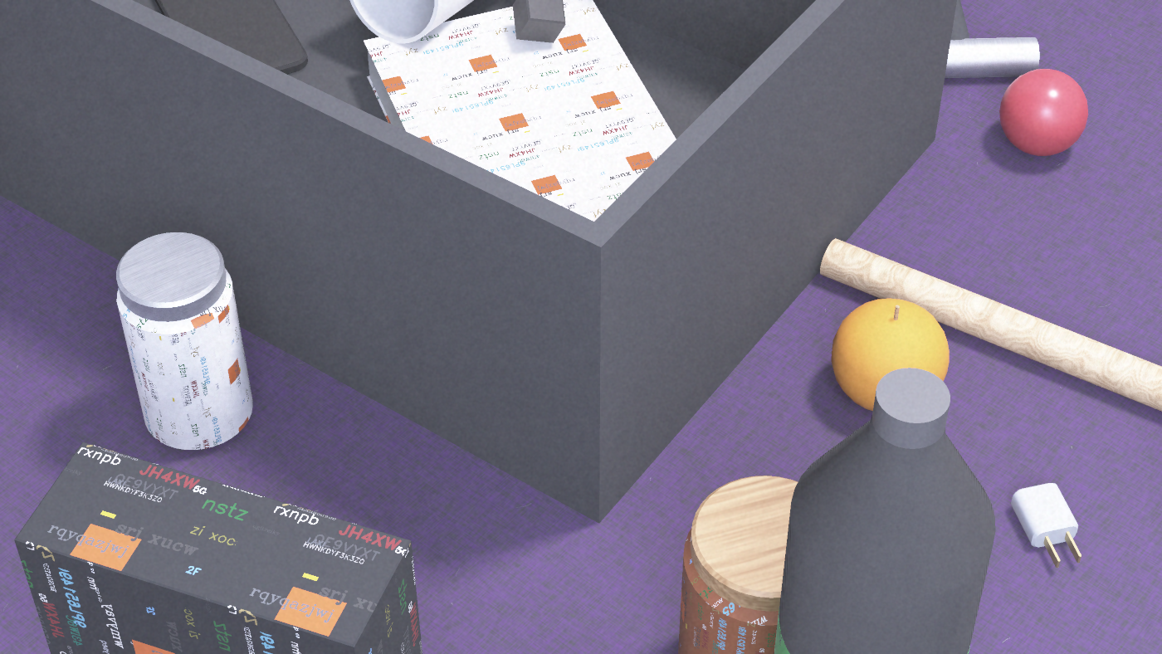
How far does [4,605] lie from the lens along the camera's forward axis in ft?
3.819

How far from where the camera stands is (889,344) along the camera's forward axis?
1216 millimetres

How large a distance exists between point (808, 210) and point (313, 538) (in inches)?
18.30

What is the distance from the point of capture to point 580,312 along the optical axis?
1.086 metres

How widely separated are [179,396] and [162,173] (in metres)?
0.142

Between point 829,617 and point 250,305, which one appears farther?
point 250,305

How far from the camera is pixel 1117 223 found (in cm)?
137.1

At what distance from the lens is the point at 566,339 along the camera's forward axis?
110.9 cm

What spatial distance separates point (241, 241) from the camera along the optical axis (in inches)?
48.96

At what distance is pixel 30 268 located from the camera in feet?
4.412

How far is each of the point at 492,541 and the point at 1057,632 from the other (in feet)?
1.037

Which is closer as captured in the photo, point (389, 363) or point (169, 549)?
point (169, 549)

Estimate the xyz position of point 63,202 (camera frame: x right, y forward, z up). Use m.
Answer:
(-0.330, 1.345, 0.080)

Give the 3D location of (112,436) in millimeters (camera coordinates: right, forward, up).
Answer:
(-277, 1248, -65)

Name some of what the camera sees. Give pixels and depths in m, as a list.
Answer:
- block (539, 19): 1.414 m
- jar (184, 340): 1.167 m

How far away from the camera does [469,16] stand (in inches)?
59.68

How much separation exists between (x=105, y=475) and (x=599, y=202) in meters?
0.472
